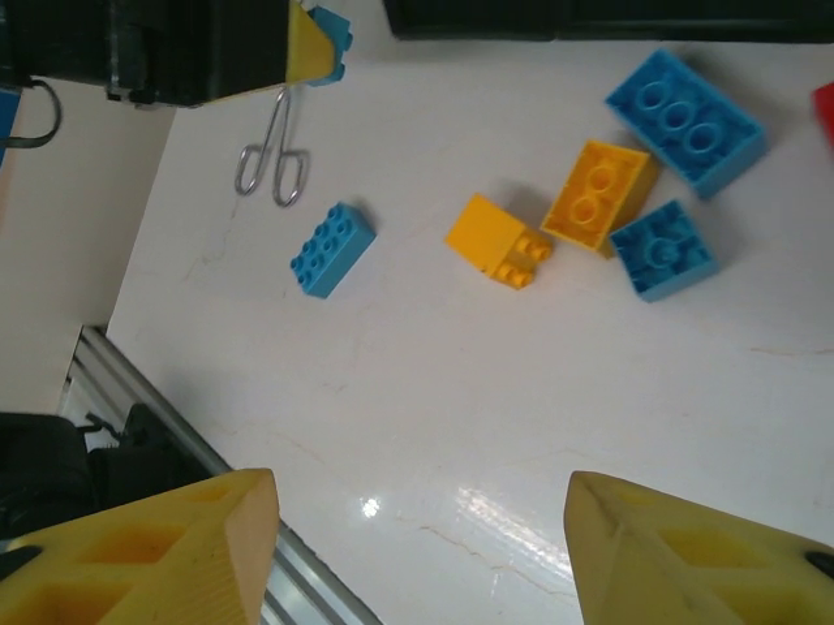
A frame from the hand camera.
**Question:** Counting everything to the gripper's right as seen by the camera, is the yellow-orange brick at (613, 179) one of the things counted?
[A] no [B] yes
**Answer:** B

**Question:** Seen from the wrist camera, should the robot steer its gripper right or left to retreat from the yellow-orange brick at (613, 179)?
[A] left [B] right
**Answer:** A

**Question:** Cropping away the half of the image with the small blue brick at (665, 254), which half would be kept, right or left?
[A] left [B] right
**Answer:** A

